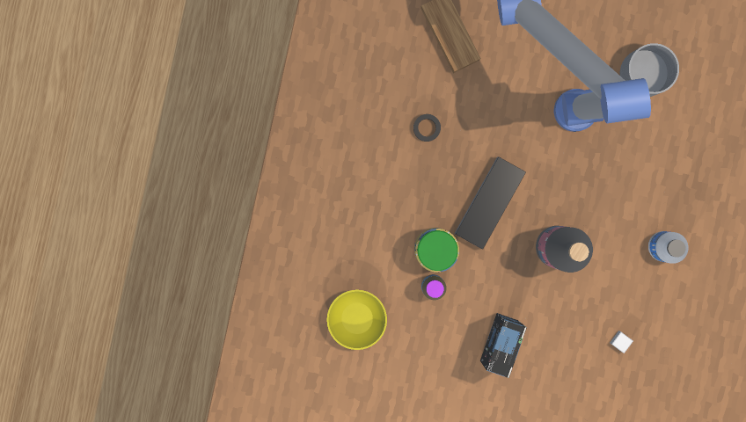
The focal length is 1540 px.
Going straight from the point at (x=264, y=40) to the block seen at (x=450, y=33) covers 2.5 feet.
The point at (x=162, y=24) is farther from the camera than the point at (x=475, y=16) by 2.0 feet.
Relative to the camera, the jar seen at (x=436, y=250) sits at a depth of 8.7 feet.
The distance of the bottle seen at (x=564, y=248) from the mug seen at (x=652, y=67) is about 1.4 feet.
